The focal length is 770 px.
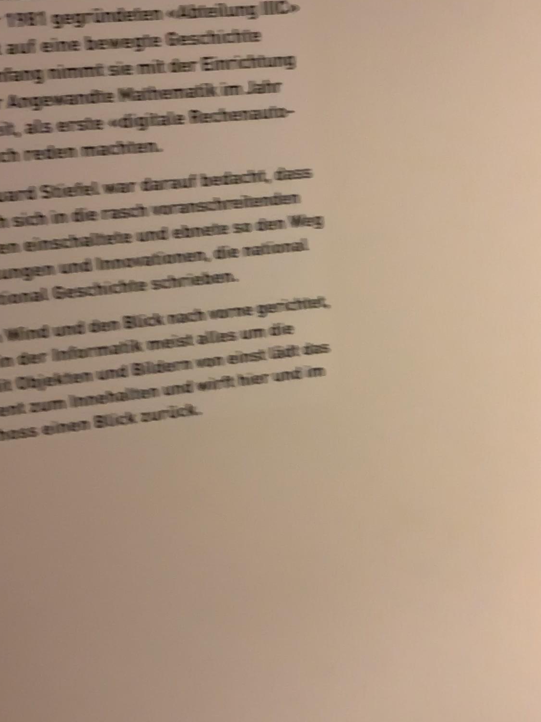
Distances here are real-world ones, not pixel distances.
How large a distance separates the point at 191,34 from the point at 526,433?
2.42 ft

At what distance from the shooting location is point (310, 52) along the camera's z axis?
3.31 feet

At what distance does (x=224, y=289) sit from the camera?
1.05 m

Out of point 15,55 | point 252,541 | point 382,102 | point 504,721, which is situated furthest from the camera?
point 504,721

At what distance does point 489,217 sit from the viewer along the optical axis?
1.09 meters

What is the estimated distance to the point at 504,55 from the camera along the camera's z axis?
3.43 feet

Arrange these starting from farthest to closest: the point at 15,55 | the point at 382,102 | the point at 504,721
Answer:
the point at 504,721
the point at 382,102
the point at 15,55

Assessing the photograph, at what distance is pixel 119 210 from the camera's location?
1.01 metres

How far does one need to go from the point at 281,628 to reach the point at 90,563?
29cm

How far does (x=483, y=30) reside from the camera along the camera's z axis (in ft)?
3.40

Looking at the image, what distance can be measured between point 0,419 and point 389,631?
0.64 meters

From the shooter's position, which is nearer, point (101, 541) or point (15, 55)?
point (15, 55)

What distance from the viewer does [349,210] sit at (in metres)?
1.05

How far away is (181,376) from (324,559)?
13.5 inches

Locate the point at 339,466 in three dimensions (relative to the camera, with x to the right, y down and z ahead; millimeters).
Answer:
(98, 150, 1112)

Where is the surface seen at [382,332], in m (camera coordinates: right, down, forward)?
(0.16, -0.04, 1.09)

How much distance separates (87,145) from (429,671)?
91cm

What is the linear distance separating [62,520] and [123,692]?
27cm

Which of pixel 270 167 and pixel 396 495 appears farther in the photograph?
pixel 396 495

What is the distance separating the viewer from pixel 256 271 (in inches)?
41.3

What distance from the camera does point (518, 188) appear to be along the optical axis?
1.08 metres

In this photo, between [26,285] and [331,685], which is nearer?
[26,285]

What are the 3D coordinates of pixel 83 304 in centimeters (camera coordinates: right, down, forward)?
(-25, -8, 102)
